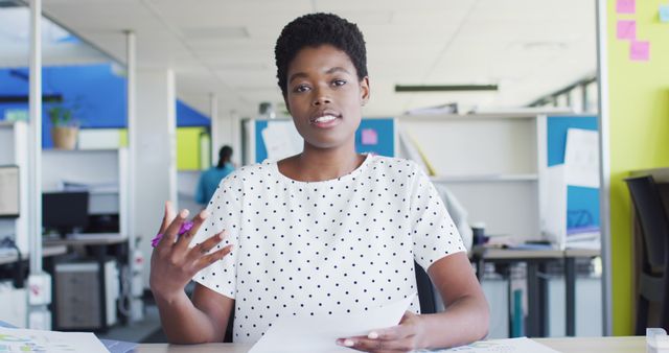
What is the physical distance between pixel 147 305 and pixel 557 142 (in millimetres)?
4871

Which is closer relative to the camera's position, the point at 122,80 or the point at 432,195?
the point at 432,195

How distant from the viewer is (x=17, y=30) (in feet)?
30.2

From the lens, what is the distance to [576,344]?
1.17 m

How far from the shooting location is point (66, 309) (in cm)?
583

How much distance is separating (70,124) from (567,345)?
6234 mm

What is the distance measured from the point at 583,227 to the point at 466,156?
884 mm

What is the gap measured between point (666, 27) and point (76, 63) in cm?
694

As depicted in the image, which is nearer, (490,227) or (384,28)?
(490,227)

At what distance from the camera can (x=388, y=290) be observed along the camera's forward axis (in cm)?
138

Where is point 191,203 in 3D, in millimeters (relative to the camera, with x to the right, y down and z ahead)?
(-1755, 328, 8984)

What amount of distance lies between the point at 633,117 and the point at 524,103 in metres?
10.5

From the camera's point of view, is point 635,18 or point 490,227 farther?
point 490,227

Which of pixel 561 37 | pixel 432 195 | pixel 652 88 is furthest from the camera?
pixel 561 37

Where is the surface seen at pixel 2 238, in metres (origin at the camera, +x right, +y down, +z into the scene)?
(-1.94, 0.36, 4.27)

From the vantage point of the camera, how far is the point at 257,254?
1.41 metres

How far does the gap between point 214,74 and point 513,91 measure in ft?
15.7

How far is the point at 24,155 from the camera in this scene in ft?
14.1

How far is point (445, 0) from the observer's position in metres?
6.02

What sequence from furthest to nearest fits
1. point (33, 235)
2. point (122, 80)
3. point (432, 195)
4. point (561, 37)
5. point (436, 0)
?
1. point (122, 80)
2. point (561, 37)
3. point (436, 0)
4. point (33, 235)
5. point (432, 195)

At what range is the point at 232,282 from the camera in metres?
1.41

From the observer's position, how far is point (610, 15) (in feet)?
9.91

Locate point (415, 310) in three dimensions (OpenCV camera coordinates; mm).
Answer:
(158, 261, 1421)
